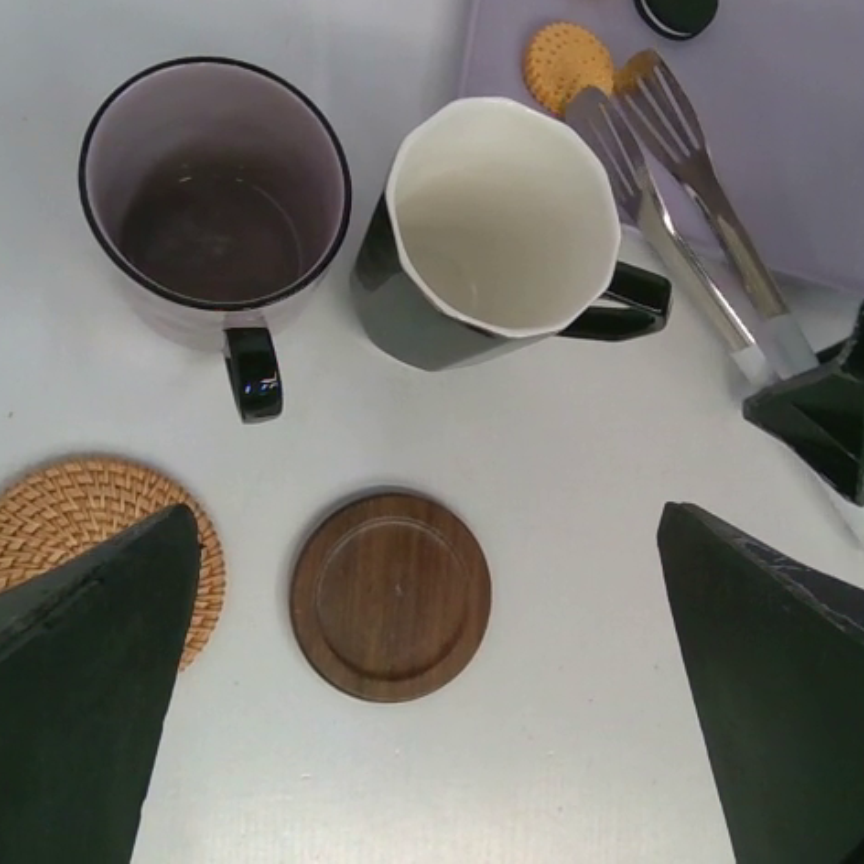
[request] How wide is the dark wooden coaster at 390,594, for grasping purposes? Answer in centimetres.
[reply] around 9.0 centimetres
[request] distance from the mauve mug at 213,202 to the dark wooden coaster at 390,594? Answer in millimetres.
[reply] around 186 millimetres
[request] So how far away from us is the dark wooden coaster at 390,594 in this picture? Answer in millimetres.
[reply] around 343 millimetres
